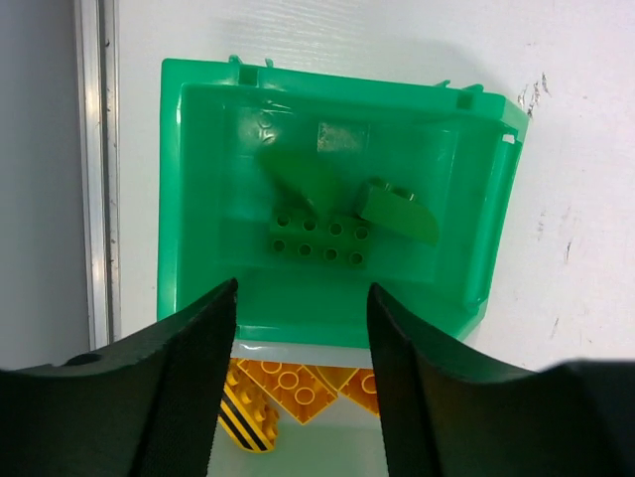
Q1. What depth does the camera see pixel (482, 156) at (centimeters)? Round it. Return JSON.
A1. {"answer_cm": 21}

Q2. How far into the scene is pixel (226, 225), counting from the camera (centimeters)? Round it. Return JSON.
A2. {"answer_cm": 24}

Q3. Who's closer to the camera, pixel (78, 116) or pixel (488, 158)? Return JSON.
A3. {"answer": "pixel (488, 158)"}

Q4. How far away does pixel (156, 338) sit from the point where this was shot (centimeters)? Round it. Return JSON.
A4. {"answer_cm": 9}

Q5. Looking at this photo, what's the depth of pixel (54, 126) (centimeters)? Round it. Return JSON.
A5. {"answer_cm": 23}

